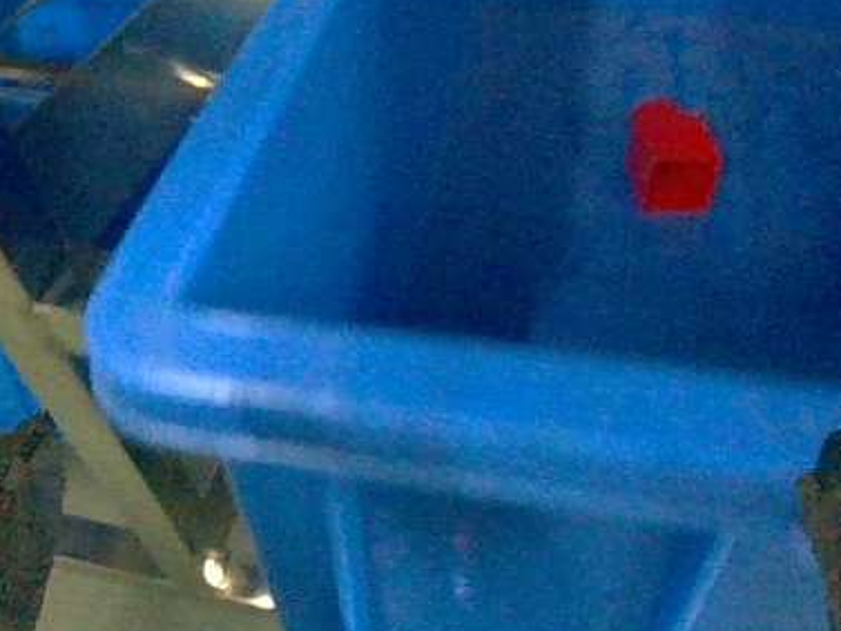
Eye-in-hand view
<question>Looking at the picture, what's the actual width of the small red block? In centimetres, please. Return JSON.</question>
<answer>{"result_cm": 4.2}</answer>
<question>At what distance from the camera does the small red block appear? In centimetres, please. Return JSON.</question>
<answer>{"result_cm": 40.2}</answer>
